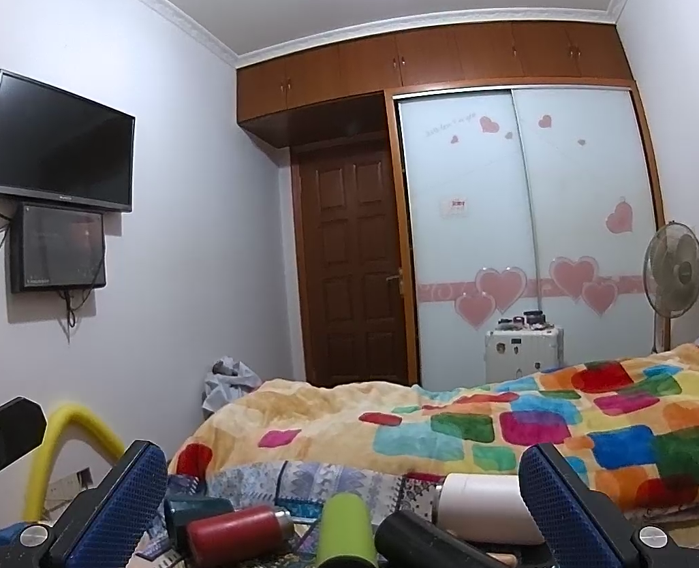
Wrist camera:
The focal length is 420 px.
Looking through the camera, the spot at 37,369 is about 112 cm away.
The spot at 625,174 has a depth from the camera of 197 cm.
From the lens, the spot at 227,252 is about 244 cm away.
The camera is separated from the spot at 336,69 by 244 cm.
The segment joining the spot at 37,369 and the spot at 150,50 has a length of 163 cm.
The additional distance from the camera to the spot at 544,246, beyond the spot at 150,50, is 36 cm.
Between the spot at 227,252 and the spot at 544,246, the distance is 181 cm.
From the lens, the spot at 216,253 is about 232 cm away.
